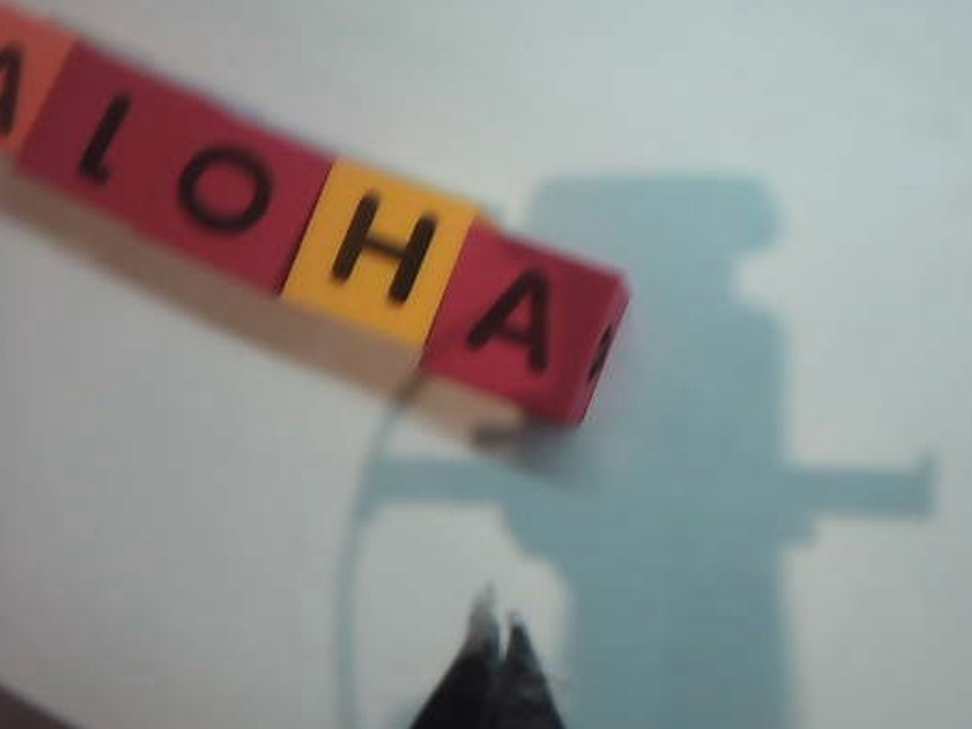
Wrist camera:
### The crimson block at 201,179 width? Roughly is fine.
The true width of the crimson block at 201,179 is 5 cm.

### From where this photo was taken, how far away is the orange block at 23,49? Roughly is fine.
Measured from the camera, the orange block at 23,49 is 28 cm away.

### Please tell me the depth of the crimson block at 201,179 as seen from the camera. Roughly is fine.
The depth of the crimson block at 201,179 is 27 cm.

